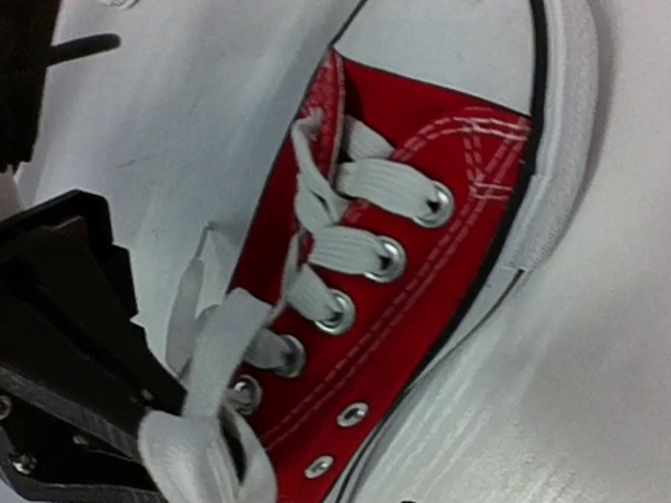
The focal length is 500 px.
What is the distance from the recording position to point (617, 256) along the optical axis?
0.392ft

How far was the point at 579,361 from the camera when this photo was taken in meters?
0.12

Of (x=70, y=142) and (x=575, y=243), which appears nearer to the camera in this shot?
(x=575, y=243)

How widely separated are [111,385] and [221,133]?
15.7 centimetres

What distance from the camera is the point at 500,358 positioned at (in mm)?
138

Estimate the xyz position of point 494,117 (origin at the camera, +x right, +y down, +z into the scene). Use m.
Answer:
(0.033, -0.028, 0.100)

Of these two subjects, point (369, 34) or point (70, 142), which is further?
point (70, 142)

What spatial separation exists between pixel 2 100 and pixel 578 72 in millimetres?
129

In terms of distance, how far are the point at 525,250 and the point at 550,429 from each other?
2.10 inches

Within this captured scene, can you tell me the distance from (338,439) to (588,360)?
0.230 ft

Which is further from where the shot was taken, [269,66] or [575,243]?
[269,66]

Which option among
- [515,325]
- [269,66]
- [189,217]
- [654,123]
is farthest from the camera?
[189,217]

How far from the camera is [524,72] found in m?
0.10

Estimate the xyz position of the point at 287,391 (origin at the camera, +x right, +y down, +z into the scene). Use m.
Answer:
(-0.011, 0.032, 0.113)

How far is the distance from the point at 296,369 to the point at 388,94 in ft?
0.23

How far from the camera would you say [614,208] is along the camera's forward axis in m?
0.12

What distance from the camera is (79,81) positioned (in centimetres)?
36.9

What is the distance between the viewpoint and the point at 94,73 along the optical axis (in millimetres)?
348

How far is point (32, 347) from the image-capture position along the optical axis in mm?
94

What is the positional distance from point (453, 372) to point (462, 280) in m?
0.05

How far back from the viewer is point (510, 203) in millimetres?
106

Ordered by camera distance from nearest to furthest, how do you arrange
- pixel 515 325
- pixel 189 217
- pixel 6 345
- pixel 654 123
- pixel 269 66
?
1. pixel 6 345
2. pixel 654 123
3. pixel 515 325
4. pixel 269 66
5. pixel 189 217

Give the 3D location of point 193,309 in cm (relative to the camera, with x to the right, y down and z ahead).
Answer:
(-6.6, 2.7, 22.9)
